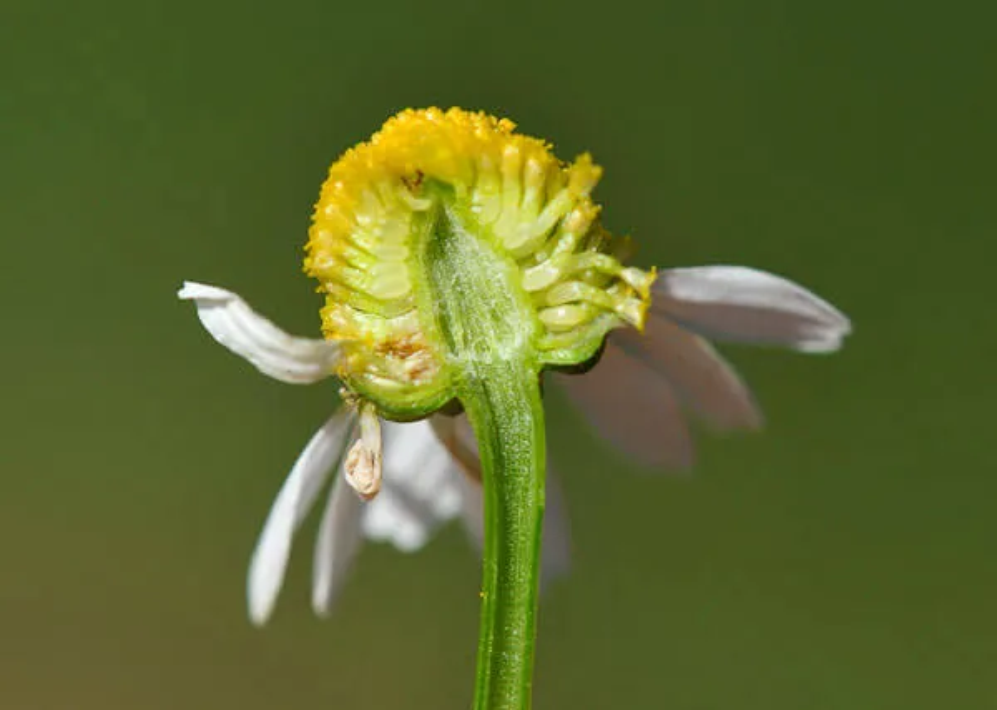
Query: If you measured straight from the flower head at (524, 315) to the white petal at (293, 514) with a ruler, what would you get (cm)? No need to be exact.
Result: 1
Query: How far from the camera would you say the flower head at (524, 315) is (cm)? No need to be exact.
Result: 7
